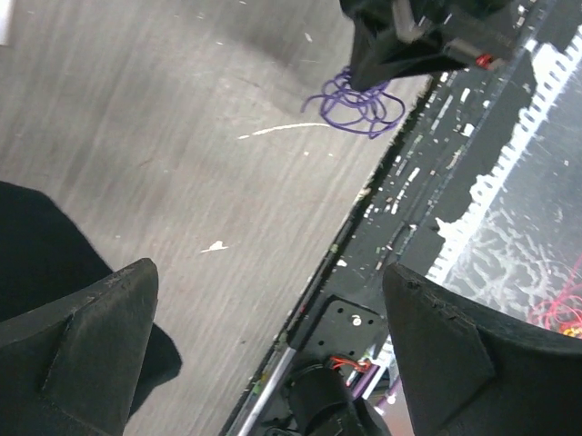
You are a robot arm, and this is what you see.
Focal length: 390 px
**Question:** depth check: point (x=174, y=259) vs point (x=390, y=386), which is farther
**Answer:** Point (x=390, y=386).

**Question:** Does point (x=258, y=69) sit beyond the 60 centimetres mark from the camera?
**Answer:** No.

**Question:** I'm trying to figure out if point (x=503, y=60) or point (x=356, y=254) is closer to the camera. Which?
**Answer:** Point (x=503, y=60).

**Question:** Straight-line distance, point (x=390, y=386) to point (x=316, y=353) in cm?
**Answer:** Roughly 11.5 centimetres.

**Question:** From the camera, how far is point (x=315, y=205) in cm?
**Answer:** Roughly 36.5 centimetres.

